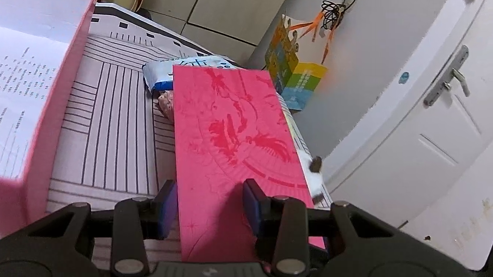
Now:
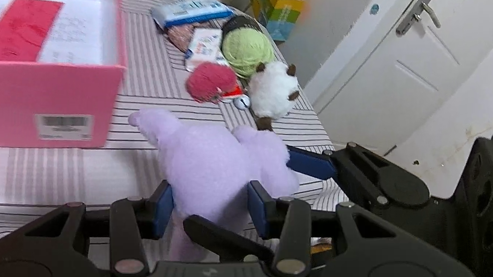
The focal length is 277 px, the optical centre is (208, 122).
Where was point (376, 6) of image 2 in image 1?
[406, 74]
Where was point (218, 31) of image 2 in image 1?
hidden
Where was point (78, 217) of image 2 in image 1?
on the gripper
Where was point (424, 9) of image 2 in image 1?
[454, 76]
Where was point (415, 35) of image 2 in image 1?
[442, 106]
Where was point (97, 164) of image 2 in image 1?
out of view
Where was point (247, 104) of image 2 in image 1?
hidden
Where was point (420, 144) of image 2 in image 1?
[433, 218]
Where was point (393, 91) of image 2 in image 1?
[413, 167]
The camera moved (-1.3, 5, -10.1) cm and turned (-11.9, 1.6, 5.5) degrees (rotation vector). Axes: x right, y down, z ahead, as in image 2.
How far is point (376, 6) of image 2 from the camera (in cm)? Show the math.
Same point in image 1: (406, 74)
Lens distortion: too large to triangulate
Depth by eye ≈ 63.1 cm
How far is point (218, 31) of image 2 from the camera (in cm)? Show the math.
Same point in image 1: hidden, so can't triangulate
Depth by eye ≈ 42.6 cm
